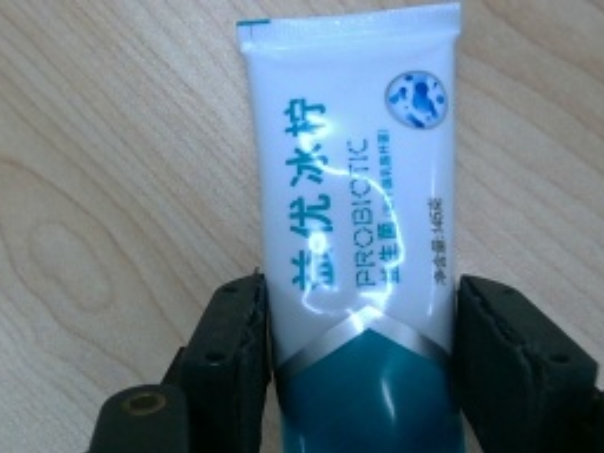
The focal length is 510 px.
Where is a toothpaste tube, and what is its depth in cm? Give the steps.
Pixel: (350, 74)
Edge pixels: (269, 289), (451, 284)
Apparent size = √((451 - 269)² + (289 - 284)²) = 182 px
True size ≈ 3.0 cm
Distance from the camera = focal length × true size / apparent size = 510 × 3.0 / 182 = 8.4 cm
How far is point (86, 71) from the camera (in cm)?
11.8
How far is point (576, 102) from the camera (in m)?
0.112
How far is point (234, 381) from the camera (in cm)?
7.0
